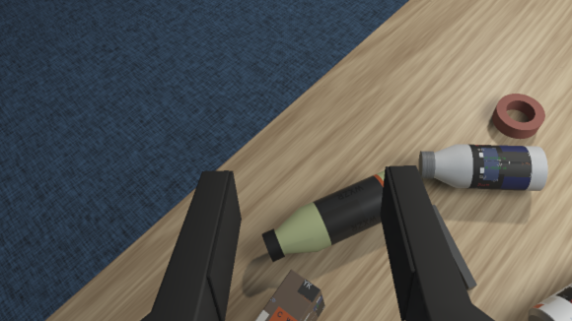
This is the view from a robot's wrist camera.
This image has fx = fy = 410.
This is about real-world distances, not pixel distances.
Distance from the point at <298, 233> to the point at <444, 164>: 16.8 centimeters
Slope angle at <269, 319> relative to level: 0 deg
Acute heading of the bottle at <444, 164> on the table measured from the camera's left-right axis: 7 deg
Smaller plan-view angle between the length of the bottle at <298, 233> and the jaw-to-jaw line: 22 deg
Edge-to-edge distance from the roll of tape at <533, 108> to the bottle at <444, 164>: 2.9 centimeters
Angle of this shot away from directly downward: 30 deg
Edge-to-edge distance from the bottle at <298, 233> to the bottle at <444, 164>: 3.1 centimeters
